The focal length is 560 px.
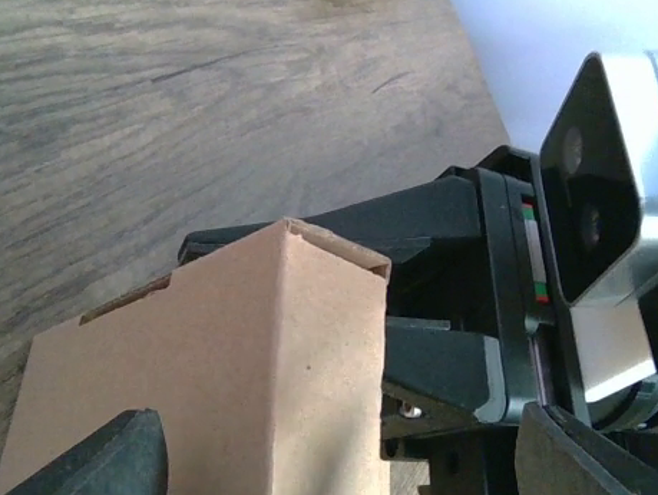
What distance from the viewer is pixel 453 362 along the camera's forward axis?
133mm

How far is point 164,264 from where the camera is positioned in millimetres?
239

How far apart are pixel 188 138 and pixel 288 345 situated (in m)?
0.190

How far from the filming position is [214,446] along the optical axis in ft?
0.324

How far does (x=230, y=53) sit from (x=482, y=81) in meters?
0.371

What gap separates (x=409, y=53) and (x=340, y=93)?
129mm

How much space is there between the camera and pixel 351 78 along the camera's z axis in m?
0.391

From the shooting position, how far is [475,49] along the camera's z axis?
0.639 metres

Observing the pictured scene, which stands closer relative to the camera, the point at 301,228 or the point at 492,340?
the point at 301,228

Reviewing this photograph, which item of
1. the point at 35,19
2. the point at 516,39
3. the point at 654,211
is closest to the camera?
the point at 654,211

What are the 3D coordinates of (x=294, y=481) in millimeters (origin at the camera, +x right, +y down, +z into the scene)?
(-5, 37, 90)

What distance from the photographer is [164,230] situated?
0.243 meters

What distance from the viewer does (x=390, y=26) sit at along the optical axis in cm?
45.7

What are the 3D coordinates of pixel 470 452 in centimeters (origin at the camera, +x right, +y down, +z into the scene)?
(3.8, 5.5, 15.2)

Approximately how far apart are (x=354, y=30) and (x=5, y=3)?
252 millimetres

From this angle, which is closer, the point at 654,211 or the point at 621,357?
the point at 654,211

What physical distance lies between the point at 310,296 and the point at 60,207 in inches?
5.70

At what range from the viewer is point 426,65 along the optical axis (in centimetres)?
49.1

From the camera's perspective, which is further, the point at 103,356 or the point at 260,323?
the point at 103,356

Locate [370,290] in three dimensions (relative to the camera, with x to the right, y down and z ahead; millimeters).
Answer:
(9, 9, 119)

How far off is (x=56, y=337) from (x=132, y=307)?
48 mm

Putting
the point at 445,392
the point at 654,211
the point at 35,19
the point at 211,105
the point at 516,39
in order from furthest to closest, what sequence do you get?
the point at 516,39
the point at 211,105
the point at 35,19
the point at 445,392
the point at 654,211

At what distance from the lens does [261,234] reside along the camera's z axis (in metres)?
0.109
